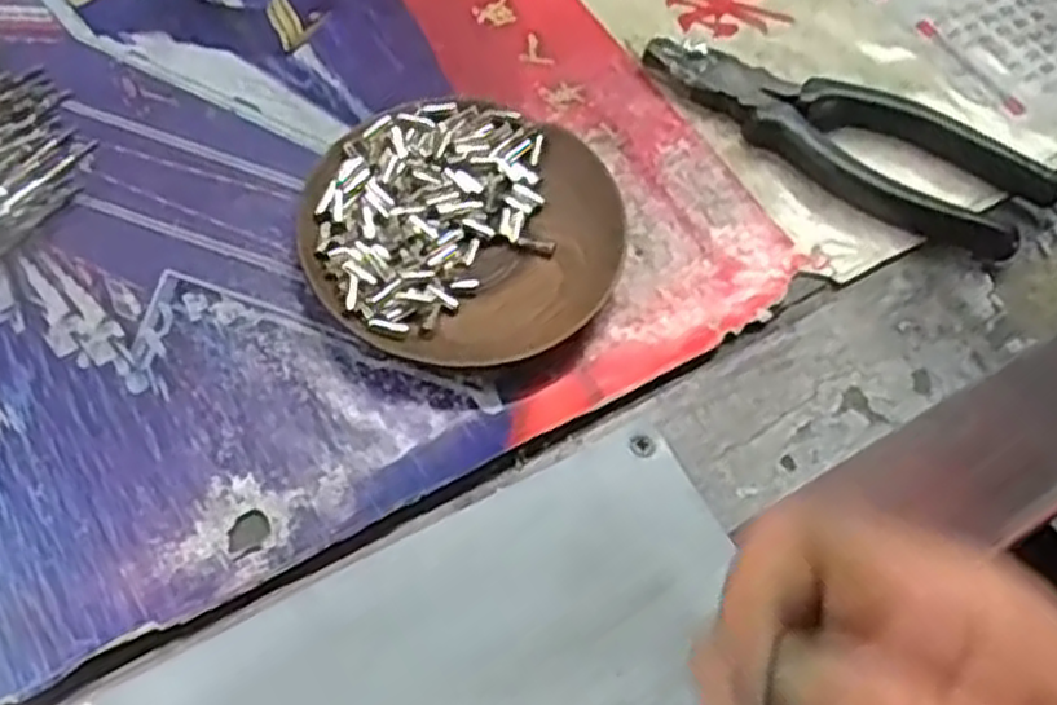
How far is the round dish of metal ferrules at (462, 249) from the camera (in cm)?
36.9
